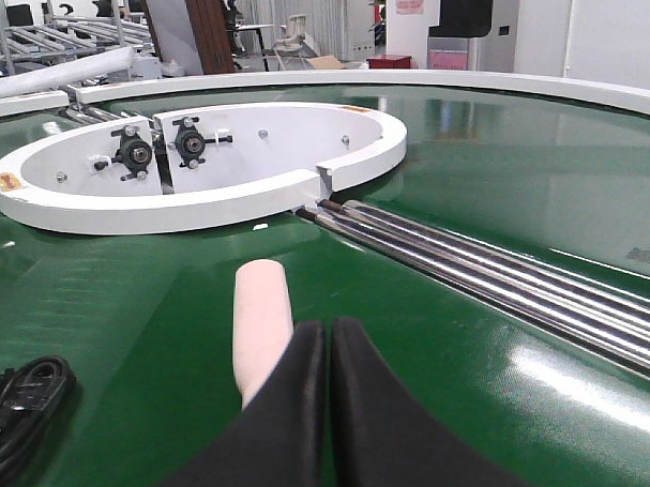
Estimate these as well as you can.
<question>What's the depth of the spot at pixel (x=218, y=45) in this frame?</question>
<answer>~199.6 centimeters</answer>
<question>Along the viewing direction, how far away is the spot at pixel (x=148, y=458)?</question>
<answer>~31.7 centimeters</answer>
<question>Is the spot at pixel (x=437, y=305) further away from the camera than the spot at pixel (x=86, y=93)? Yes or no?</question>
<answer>no</answer>
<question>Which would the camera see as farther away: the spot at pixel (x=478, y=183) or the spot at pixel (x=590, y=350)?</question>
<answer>the spot at pixel (x=478, y=183)</answer>
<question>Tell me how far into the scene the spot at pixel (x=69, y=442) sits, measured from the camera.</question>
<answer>~33.5 centimeters</answer>
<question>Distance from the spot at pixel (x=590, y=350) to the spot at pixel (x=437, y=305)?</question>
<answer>~11.7 centimeters</answer>
